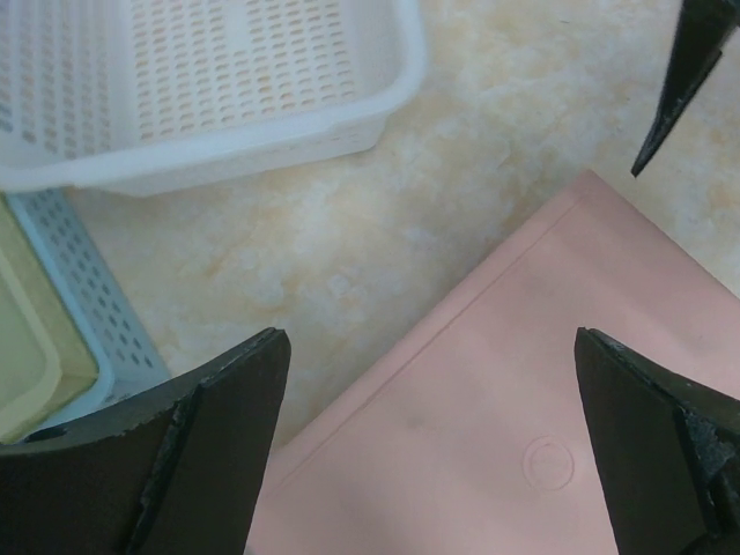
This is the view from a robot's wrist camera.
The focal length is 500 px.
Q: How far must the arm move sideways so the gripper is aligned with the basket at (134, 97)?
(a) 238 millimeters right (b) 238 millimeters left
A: b
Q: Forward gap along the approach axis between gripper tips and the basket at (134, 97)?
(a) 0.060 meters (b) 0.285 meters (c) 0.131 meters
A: b
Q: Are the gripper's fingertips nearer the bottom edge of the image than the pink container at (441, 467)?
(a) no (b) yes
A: a
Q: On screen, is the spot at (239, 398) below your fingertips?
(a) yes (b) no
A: a
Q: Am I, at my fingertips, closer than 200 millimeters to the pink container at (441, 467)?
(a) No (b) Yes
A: b
